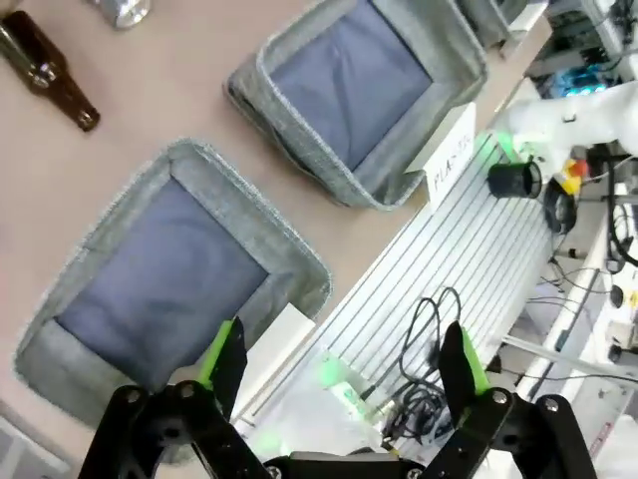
<question>I need to know which of pixel (543, 190) and pixel (164, 203) is farther from the camera.</question>
<answer>Farther: pixel (543, 190)</answer>
<question>How far apart are pixel (543, 190) and pixel (64, 252) in real space, point to point?</question>
<answer>104.7 centimetres or so.</answer>
<question>How far is pixel (64, 252) from me, looking through this camera?</question>
<answer>Pixel (64, 252) sits about 34.0 centimetres away.</answer>
<question>How far does pixel (357, 184) lie from the point of view of this shot?</question>
<answer>Around 36.1 centimetres.</answer>
